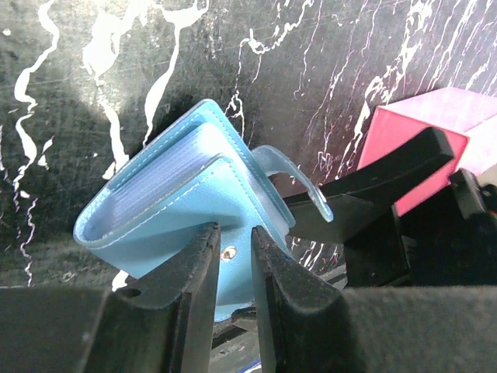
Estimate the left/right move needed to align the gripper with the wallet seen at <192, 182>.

1.5 cm to the left

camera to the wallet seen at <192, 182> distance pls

12.6 cm

